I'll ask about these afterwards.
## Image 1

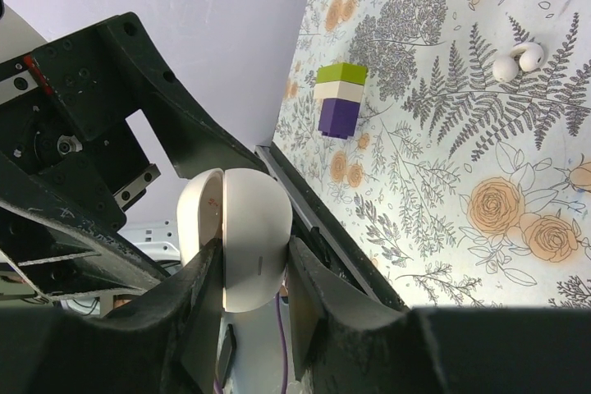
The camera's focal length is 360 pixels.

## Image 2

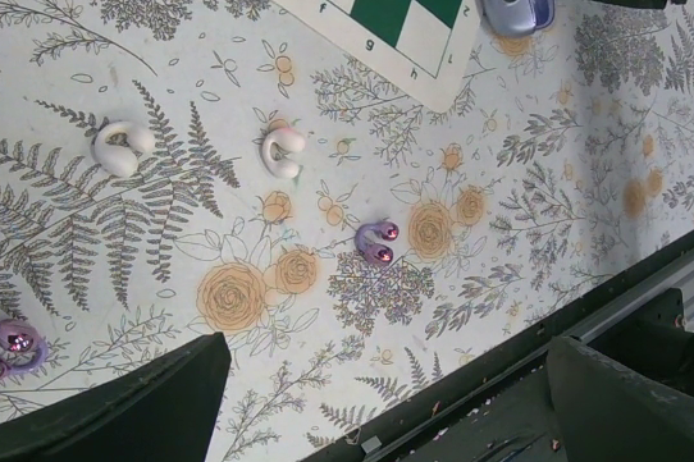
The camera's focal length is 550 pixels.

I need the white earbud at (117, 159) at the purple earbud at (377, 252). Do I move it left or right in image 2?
right
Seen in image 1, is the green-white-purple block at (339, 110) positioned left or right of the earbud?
left
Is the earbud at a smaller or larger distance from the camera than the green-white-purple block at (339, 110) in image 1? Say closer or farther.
closer
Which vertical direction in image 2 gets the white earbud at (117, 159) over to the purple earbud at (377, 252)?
down
